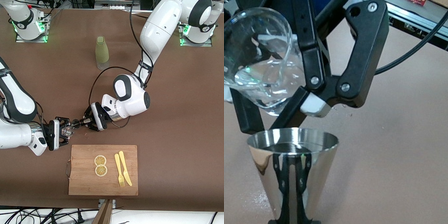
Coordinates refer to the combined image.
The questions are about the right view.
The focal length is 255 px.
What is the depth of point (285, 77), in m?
0.173
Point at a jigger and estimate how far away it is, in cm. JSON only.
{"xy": [292, 169], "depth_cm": 11.7}
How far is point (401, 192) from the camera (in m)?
0.330
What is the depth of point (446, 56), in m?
0.970
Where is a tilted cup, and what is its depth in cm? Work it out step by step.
Position in the image: (255, 58)
Opposite edges: (240, 92), (285, 18)
Size in the image = √((285 − 240)² + (92 − 18)²) = 87 px
Physical size ≈ 5.6 cm
Depth = focal length × physical size ÷ size in the image = 255 × 5.6 ÷ 87 = 16.4 cm
